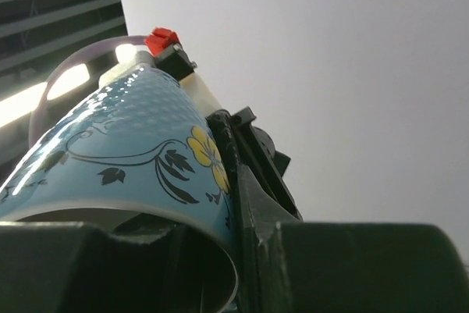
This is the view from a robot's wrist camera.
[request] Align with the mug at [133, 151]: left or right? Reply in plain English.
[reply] The mug at [133, 151] lies to the gripper's left.
